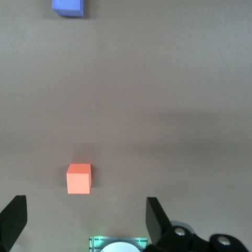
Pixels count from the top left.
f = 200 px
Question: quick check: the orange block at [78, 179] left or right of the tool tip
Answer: left

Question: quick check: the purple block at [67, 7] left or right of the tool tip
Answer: left

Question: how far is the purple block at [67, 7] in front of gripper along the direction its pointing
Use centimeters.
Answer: 29.2 cm

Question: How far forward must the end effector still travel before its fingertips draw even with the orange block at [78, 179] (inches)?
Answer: 14.8 in

